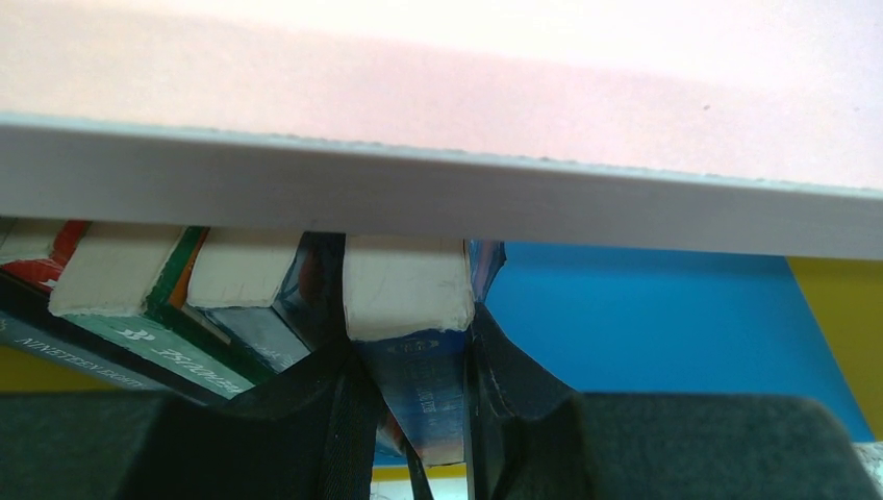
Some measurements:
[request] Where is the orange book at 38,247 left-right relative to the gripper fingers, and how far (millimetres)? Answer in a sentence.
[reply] Centering the tool tip on the orange book at 38,247 calls for a sideways translation of 84 millimetres left.
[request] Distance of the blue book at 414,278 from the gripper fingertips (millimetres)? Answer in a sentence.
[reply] The gap between the jaw tips and the blue book at 414,278 is about 56 millimetres.
